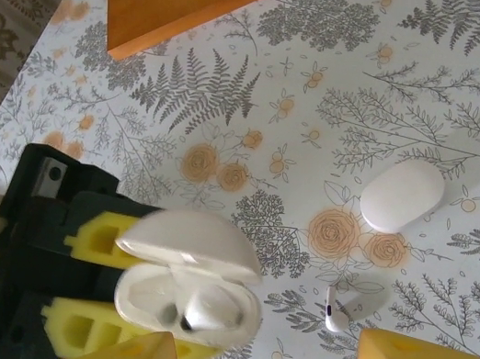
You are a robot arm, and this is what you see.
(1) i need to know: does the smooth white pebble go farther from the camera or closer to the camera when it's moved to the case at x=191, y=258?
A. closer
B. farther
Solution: A
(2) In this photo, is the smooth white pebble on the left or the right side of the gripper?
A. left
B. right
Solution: B
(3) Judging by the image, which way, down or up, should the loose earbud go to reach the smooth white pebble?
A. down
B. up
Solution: B
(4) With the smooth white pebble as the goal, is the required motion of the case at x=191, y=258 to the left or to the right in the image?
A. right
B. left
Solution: A
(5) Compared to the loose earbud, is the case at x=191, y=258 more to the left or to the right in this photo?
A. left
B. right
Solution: A
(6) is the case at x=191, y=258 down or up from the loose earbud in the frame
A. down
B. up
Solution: B
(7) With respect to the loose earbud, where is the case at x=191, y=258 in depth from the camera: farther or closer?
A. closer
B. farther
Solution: A
